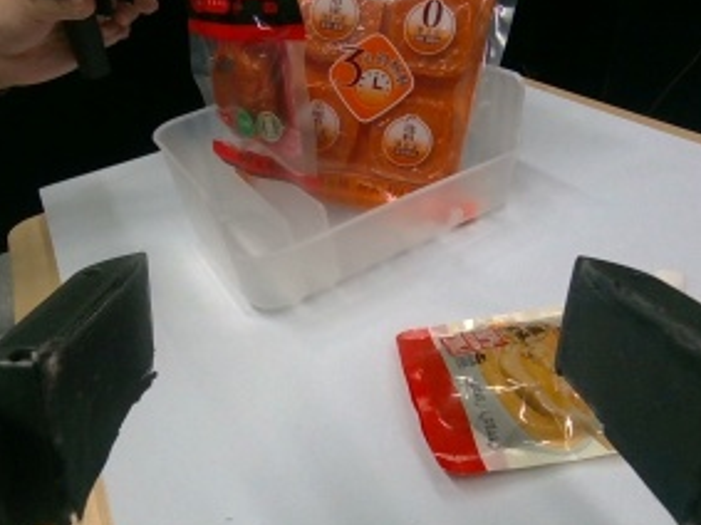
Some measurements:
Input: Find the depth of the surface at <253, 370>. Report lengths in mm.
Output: 306 millimeters
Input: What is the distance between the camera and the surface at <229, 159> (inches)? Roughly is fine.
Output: 14 inches
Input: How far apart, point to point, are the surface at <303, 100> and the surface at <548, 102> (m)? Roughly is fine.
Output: 0.34 meters
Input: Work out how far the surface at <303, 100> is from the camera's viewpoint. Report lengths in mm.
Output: 311 millimeters
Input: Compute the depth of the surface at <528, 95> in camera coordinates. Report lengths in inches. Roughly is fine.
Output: 23 inches
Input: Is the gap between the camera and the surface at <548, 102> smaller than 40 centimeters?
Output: no
